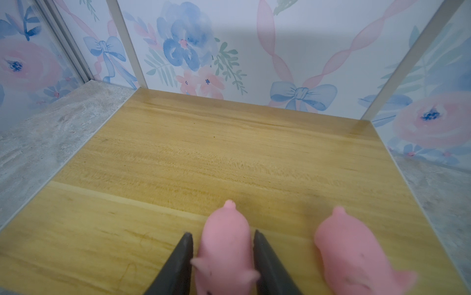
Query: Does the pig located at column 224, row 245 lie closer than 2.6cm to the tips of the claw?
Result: yes
